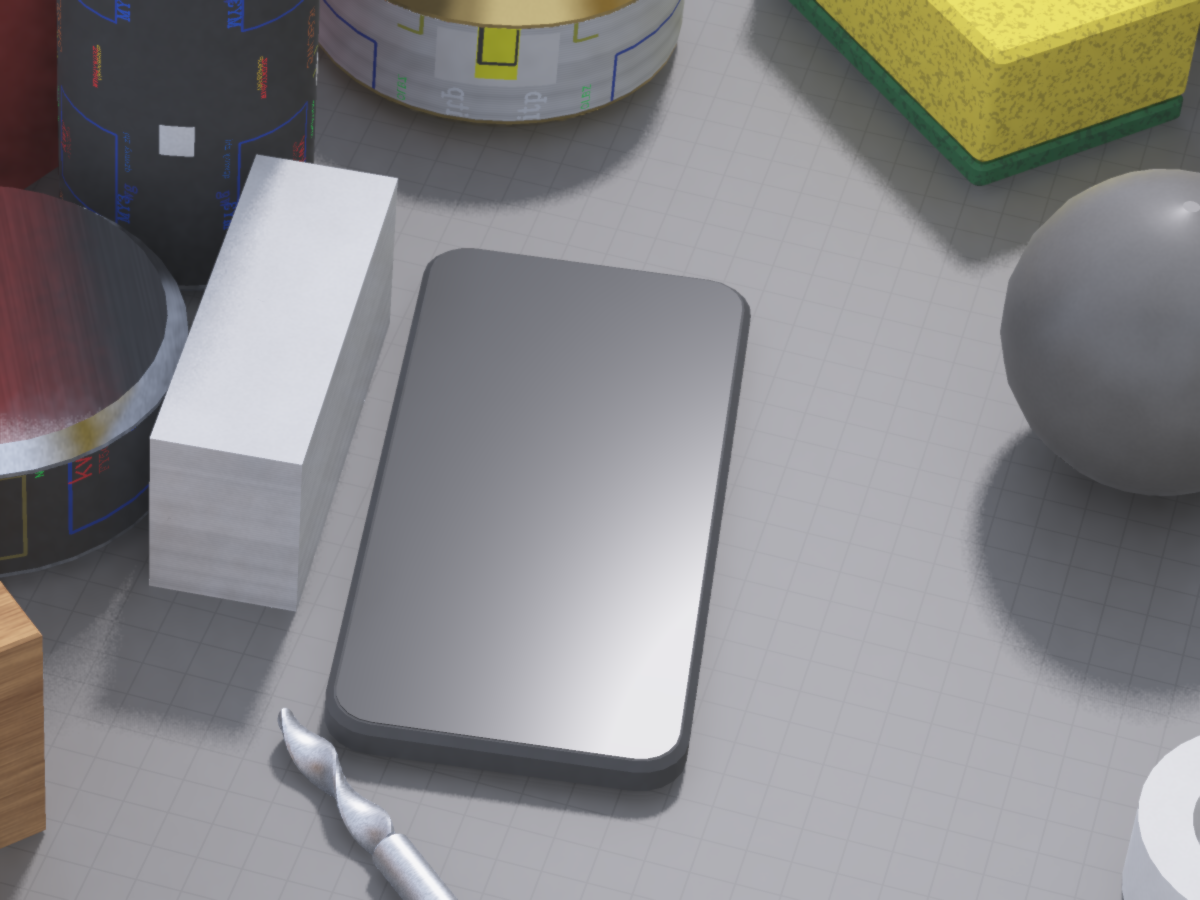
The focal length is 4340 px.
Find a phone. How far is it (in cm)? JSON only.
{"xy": [544, 523], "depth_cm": 84.8}
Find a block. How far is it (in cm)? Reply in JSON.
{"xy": [272, 384], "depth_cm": 82.6}
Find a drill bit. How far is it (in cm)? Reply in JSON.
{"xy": [363, 816], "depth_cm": 79.2}
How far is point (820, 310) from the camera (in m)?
0.91
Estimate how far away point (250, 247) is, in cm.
85.5
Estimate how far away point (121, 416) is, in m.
0.82
